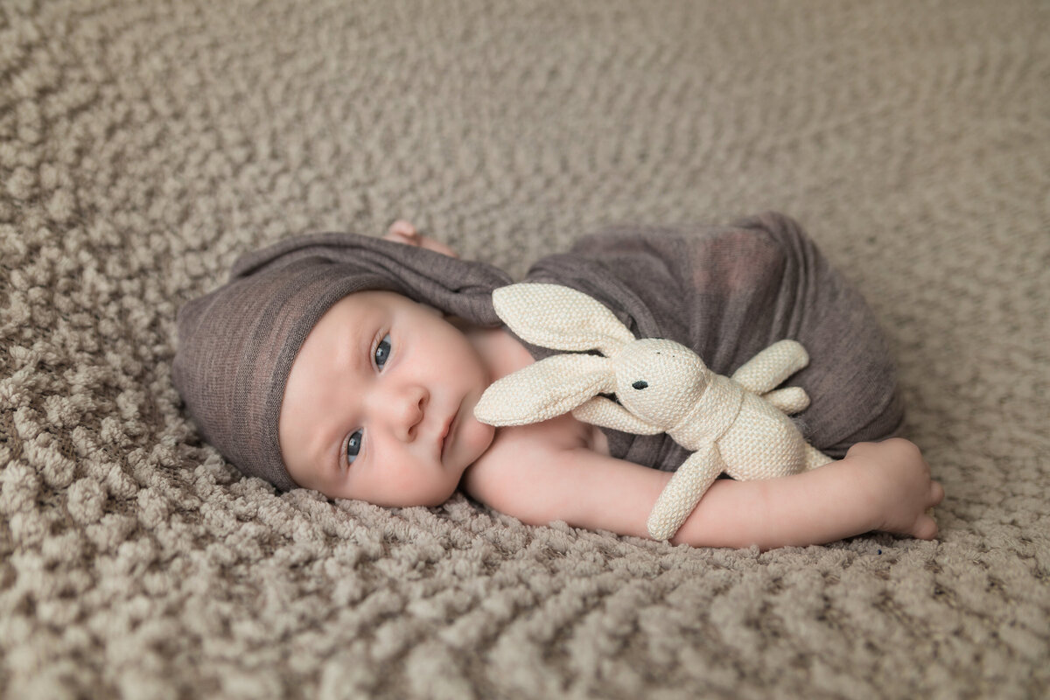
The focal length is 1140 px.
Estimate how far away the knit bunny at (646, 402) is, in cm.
46.2
